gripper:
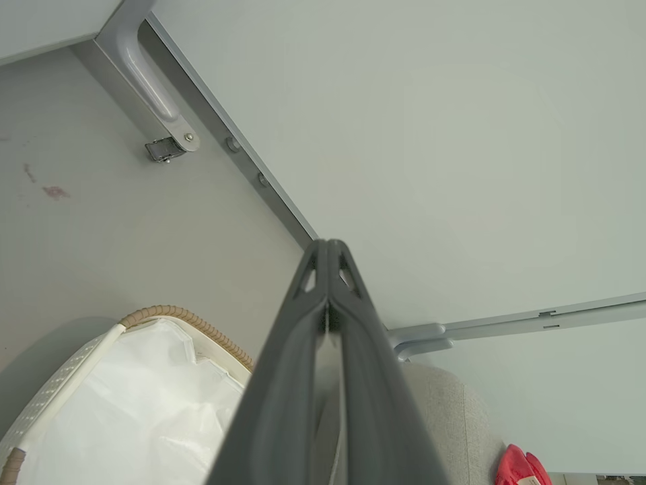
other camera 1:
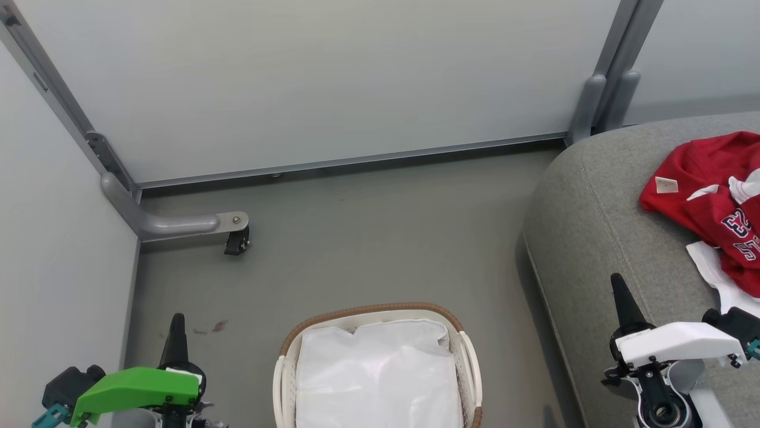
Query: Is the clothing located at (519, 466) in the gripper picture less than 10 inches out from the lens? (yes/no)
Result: No.
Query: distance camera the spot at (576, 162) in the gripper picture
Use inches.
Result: 21.0 inches.
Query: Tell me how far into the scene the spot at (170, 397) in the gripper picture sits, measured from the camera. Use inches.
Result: 16.8 inches.
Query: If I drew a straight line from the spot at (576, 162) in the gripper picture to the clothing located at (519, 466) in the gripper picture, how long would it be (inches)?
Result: 19.6 inches.
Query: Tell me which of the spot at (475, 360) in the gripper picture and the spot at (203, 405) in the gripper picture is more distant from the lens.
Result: The spot at (475, 360) in the gripper picture.
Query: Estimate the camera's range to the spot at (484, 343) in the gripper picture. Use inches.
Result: 35.3 inches.
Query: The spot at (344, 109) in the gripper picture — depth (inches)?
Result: 22.3 inches.
